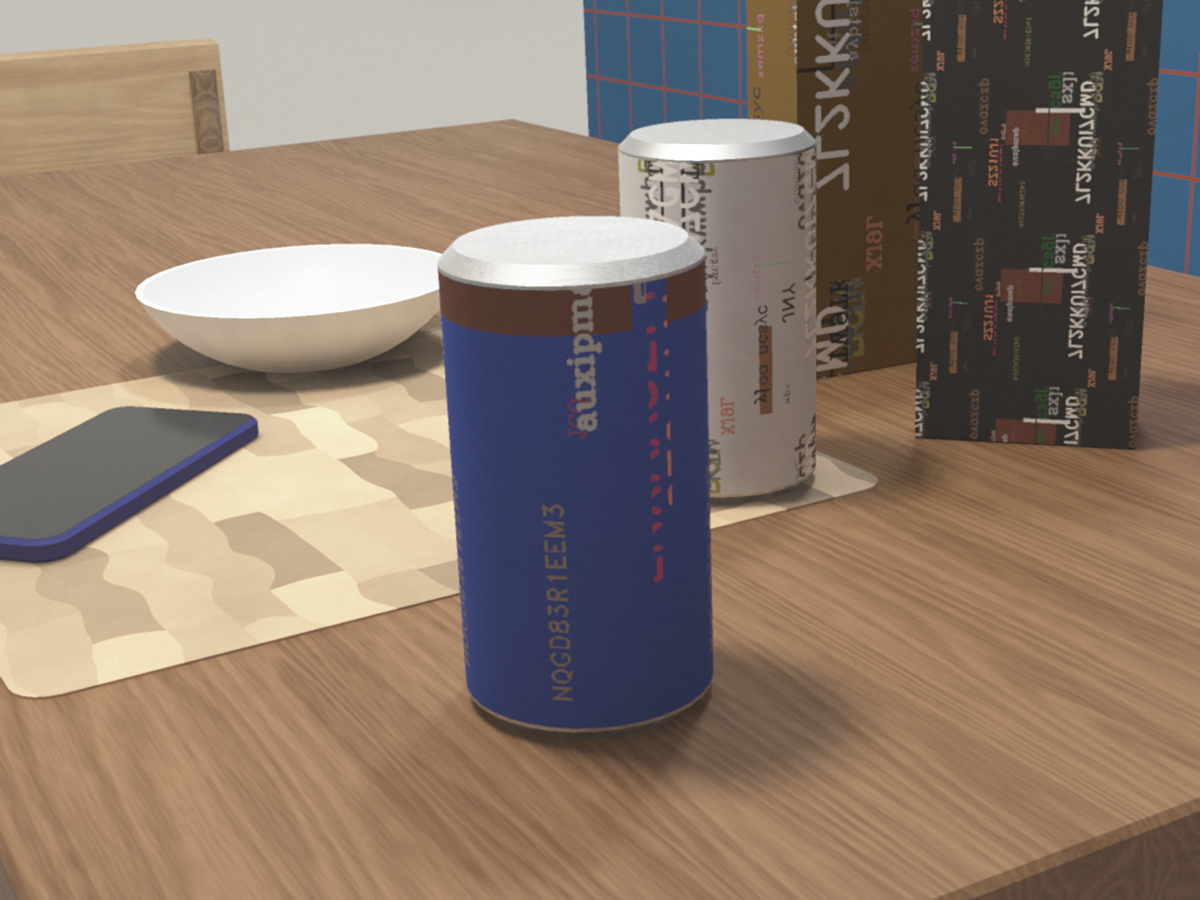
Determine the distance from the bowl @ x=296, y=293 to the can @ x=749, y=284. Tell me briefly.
13.6 inches
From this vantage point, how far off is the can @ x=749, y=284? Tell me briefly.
Approximately 22.5 inches.
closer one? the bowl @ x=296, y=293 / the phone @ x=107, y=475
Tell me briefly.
Going with the phone.
